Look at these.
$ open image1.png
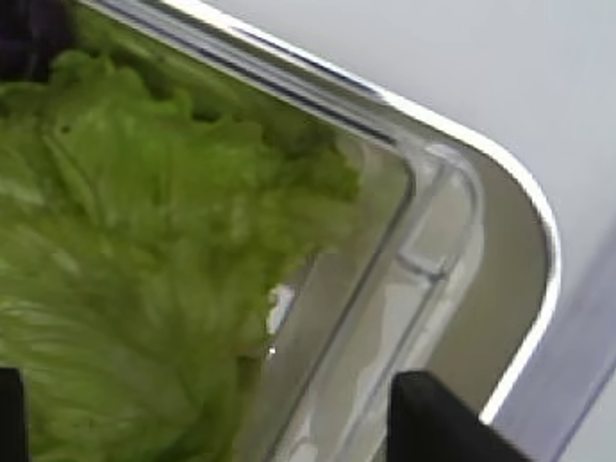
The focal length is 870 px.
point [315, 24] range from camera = 7.6 inches
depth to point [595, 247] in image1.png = 8.0 inches
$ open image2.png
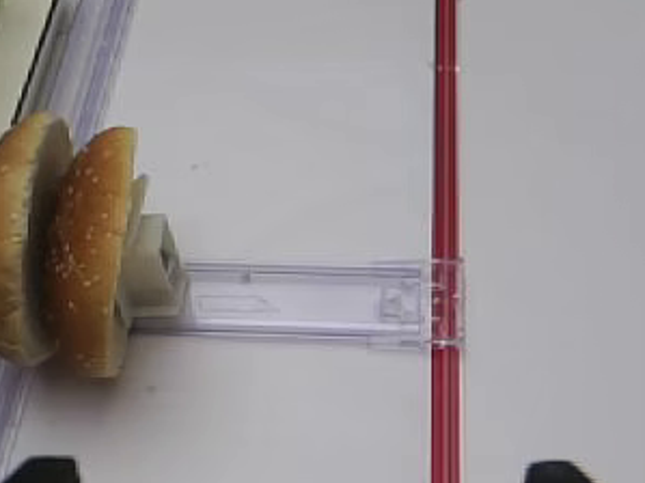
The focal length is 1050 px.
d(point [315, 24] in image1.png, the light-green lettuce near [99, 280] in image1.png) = 2.9 inches
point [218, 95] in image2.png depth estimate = 19.3 inches
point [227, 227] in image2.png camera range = 17.3 inches
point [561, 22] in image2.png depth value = 20.0 inches
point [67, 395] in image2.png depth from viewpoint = 15.5 inches
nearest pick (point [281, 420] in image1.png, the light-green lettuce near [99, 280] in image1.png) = the light-green lettuce near [99, 280] in image1.png
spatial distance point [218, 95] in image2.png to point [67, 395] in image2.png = 6.5 inches
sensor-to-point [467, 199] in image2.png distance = 17.4 inches
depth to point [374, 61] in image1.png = 7.7 inches
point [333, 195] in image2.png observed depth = 17.7 inches
